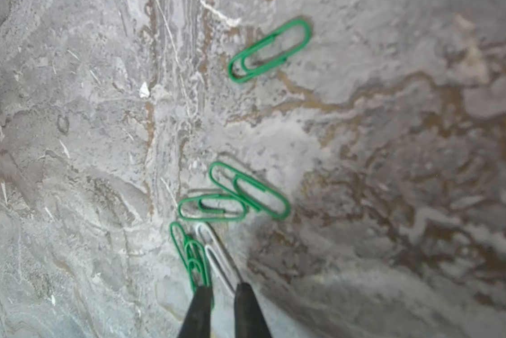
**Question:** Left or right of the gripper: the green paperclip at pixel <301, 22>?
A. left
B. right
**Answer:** B

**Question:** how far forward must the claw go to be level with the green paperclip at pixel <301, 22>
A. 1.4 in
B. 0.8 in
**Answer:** B

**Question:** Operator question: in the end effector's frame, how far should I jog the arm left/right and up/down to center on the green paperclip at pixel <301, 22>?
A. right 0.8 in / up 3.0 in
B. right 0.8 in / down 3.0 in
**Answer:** A

